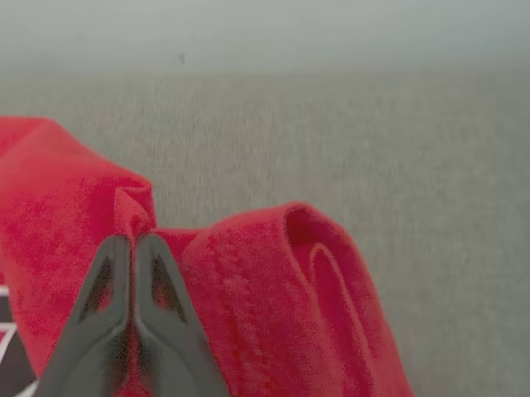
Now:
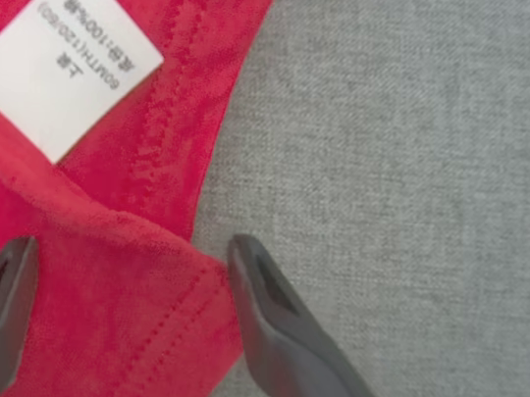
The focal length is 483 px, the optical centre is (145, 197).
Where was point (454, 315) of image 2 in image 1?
out of view
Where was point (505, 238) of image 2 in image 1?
out of view
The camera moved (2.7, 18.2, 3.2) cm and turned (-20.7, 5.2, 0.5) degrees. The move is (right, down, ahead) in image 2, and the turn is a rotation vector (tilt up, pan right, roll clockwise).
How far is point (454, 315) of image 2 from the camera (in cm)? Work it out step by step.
In image 1: out of view, so can't triangulate
Depth by eye ≈ 10.9 cm
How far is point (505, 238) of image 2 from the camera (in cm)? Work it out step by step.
In image 1: out of view, so can't triangulate
Depth by eye ≈ 11.0 cm
